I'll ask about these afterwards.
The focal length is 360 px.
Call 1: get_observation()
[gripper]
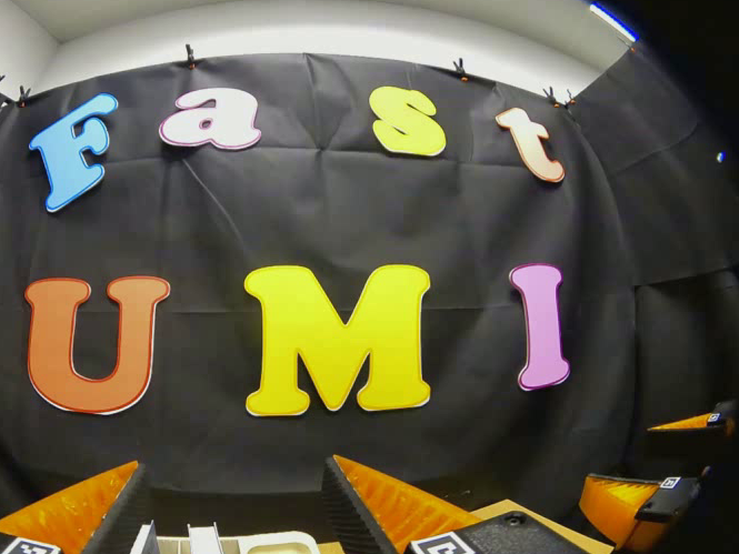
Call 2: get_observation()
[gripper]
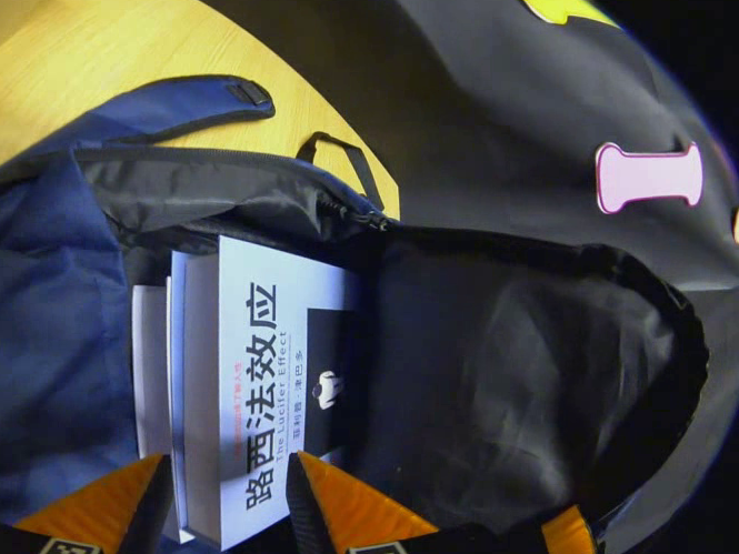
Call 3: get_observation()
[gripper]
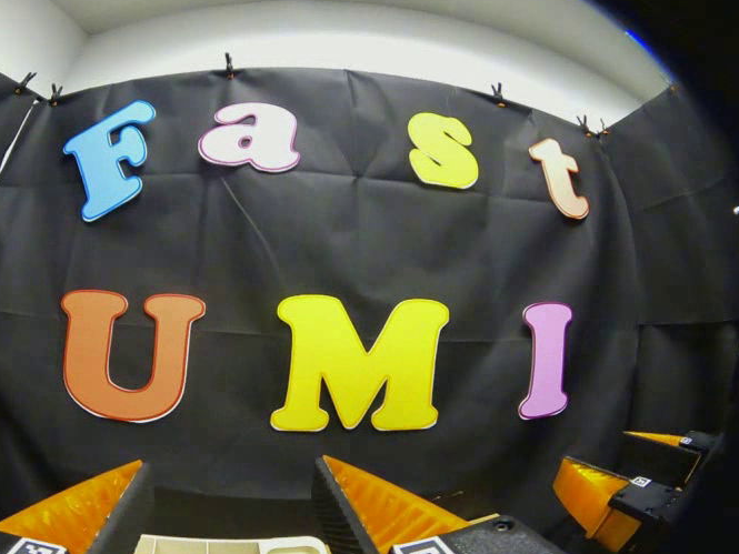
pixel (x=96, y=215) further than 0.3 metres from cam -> yes
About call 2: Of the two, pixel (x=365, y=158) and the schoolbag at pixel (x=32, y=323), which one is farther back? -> Pixel (x=365, y=158) lies farther out.
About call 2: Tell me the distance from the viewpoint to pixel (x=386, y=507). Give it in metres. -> I'd say 0.088 metres.
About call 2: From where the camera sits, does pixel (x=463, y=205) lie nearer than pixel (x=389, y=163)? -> no
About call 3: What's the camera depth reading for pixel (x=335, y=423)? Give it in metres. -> The camera is 0.614 metres from pixel (x=335, y=423).
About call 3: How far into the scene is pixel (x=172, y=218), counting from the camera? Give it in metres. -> Its depth is about 0.641 metres.
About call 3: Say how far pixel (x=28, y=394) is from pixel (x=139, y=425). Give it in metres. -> Straight line: 0.282 metres.
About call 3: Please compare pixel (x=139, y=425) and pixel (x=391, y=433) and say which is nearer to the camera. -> Pixel (x=139, y=425) is in front.
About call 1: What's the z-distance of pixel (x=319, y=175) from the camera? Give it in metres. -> I'd say 0.701 metres.
